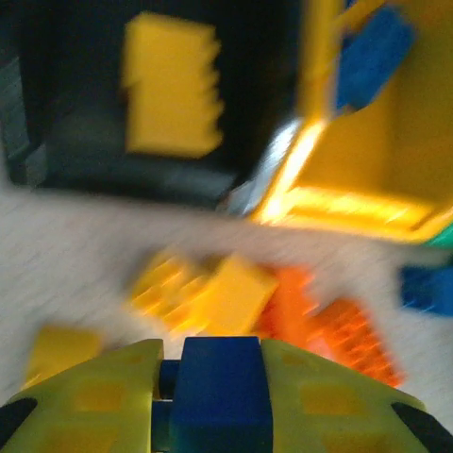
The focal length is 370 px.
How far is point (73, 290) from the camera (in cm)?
19.9
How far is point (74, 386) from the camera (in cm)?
6.7
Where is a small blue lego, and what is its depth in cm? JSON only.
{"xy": [376, 51], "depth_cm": 23.0}
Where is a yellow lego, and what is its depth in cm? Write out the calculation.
Pixel: (168, 75)
Edges: (123, 85), (214, 85)
Size in the image = 214 − 123 = 91 px
Real size ≈ 4.6 cm
Distance from the camera = focal length × real size / size in the image = 370 × 4.6 / 91 = 18.7 cm
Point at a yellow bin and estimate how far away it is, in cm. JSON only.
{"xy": [393, 169], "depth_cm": 24.9}
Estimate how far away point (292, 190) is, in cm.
18.3
